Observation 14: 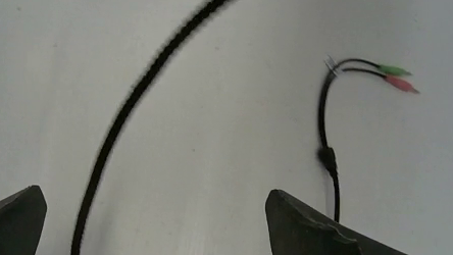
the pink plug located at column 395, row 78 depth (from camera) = 42.5 centimeters
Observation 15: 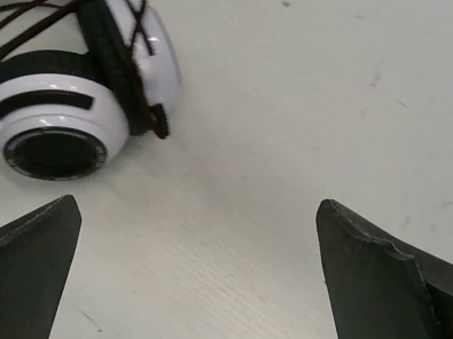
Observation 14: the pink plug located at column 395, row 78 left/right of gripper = right
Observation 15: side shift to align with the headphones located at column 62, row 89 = left: 8.9 centimeters
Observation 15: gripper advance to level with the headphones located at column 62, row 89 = 12.5 centimeters
